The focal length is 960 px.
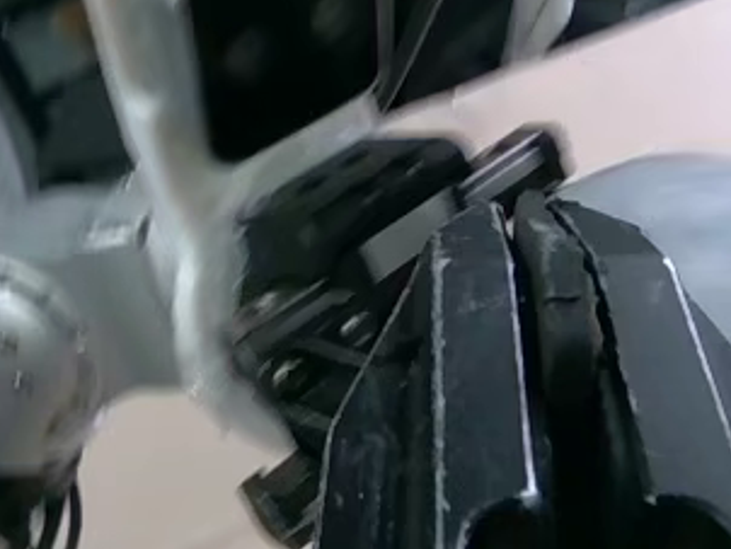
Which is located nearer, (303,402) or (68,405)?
(303,402)

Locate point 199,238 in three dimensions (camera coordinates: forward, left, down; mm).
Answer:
(181, 31, -7)

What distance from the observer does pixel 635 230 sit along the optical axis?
8.4 centimetres

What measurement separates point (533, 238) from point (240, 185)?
10.4 cm

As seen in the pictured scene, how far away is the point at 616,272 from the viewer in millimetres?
77

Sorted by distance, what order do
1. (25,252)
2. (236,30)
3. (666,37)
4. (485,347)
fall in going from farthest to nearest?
(666,37), (25,252), (236,30), (485,347)

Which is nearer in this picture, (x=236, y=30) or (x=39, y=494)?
(x=236, y=30)

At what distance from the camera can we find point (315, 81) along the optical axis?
17.1 cm

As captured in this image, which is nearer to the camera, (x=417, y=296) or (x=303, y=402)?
(x=417, y=296)

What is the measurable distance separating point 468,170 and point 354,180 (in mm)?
22

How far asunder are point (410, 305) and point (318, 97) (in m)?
0.103

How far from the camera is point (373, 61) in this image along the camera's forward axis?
0.177 m

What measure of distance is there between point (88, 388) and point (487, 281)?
20.8cm

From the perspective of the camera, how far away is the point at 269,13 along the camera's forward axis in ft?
0.515

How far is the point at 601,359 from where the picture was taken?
70mm

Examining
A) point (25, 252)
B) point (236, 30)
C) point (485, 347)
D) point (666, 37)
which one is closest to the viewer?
point (485, 347)

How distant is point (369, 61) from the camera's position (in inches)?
6.95

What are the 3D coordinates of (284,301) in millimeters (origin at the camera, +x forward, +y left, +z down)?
(172, 14, 4)

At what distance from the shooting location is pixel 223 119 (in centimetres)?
16.3

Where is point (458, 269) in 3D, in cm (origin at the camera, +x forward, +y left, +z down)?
(7.7, -0.7, 0.0)

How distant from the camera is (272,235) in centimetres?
17.7

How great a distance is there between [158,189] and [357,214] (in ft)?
0.124

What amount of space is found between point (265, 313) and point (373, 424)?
0.108m
